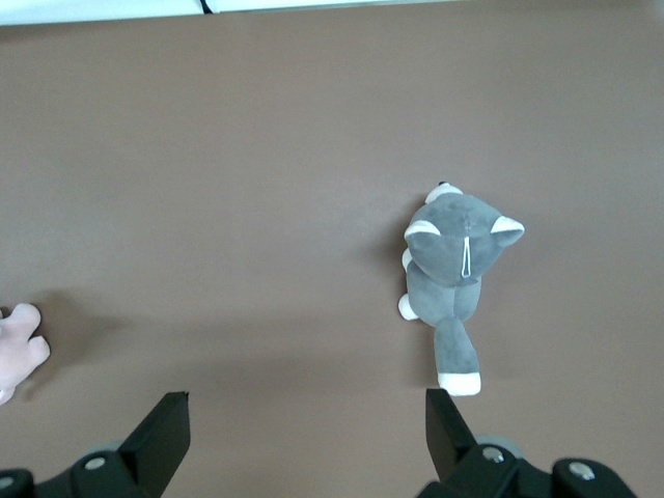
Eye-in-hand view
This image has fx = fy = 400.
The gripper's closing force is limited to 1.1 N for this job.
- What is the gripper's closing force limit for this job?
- The closing force limit is 1.1 N.
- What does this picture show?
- A grey and white plush animal lies on a plain brownish surface, with part of a pale pink soft toy at the left edge and two black gripper fingers at the bottom.
- Tell me how far into the scene pixel (79, 399) sits, measured from the camera. Measure in cm.
- 61.4 cm
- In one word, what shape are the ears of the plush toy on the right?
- Triangular
- 20 cm — is the grey-and-white husky plush at pixel (451, 264) closer than that to the camera? True or false?
- False
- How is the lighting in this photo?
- Fairly even, with soft shadows
